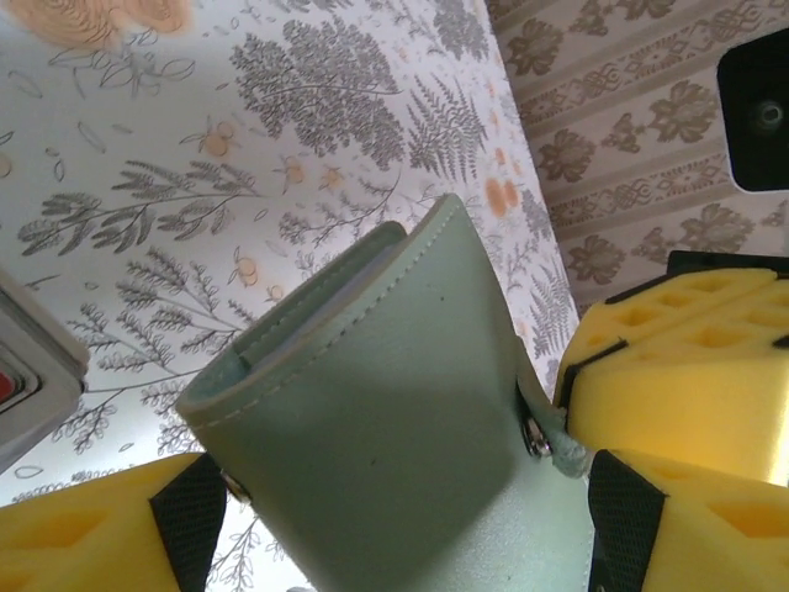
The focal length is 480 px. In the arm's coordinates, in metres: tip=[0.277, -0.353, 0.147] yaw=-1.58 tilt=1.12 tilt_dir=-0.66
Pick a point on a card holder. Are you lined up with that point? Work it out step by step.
Card holder: at (381, 444)
Where the gripper would land if it went straight down: (408, 472)
Error right in the picture ≈ -0.014 m
Error up in the picture ≈ 0.005 m
Picture right, in the arm's axes = (cos(yaw), sin(yaw)) = (cos(-1.58), sin(-1.58)) = (-0.009, -1.000)
Picture up, in the arm's axes = (-sin(yaw), cos(yaw)) = (1.000, -0.009)
Move = error right · picture right + error up · picture up = -0.014 · (-0.009, -1.000) + 0.005 · (1.000, -0.009) = (0.005, 0.014) m
Goal = tip + move = (0.277, -0.353) + (0.005, 0.014) = (0.282, -0.339) m
Length of the move = √(0.005² + 0.014²) = 0.015 m
Lined up (within 0.02 m)? 0.015 < 0.02, so yes
